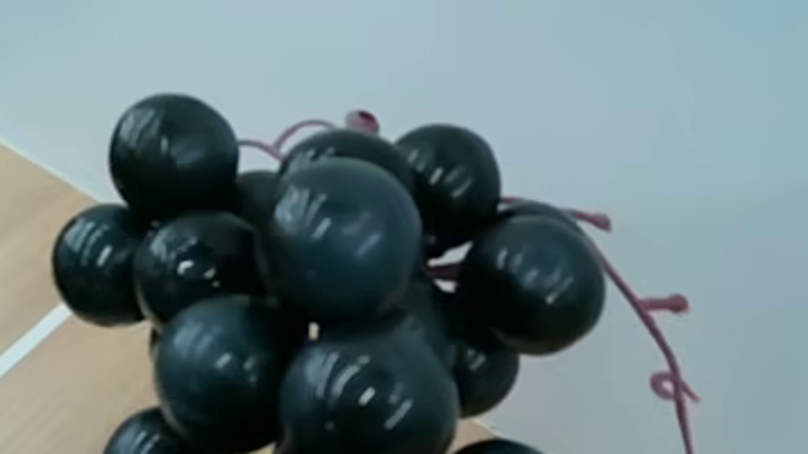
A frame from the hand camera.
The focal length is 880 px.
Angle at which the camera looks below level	47°
